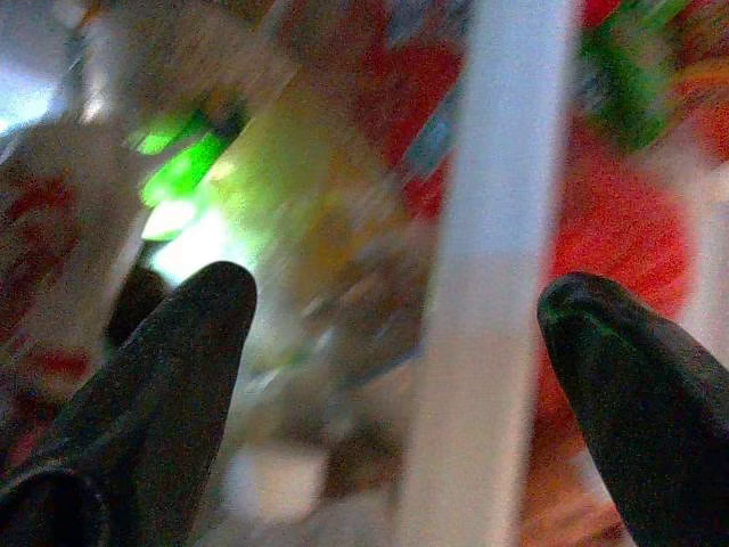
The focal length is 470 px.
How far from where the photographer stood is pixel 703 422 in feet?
0.192

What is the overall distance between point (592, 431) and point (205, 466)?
0.068 meters

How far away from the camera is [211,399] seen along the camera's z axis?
76mm

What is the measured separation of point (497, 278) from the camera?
0.116 m

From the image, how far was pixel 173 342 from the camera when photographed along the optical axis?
2.71 inches

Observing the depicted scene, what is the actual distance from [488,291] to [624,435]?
0.048 meters

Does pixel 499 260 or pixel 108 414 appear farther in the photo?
pixel 499 260

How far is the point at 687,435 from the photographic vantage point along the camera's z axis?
0.201 ft

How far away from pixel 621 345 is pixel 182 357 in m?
0.067

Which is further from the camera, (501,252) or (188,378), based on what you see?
(501,252)

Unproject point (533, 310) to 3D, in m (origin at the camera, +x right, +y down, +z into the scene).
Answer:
(0.038, 0.009, 0.109)

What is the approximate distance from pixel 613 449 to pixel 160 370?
0.073 meters

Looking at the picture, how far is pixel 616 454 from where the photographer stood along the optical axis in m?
0.077

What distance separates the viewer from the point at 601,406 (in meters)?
0.081

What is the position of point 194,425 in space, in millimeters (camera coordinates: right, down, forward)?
(-26, 23, 70)

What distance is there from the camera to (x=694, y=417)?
6.0 cm

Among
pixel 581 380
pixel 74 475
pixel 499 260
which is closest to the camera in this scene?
pixel 74 475

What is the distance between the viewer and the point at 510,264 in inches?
4.55

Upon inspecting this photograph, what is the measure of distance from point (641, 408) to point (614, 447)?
11mm

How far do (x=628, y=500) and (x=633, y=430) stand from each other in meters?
0.012

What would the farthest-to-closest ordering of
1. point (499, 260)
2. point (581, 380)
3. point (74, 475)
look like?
point (499, 260) > point (581, 380) > point (74, 475)

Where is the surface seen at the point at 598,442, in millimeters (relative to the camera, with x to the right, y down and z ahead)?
(41, 30, 82)

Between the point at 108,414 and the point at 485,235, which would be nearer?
the point at 108,414
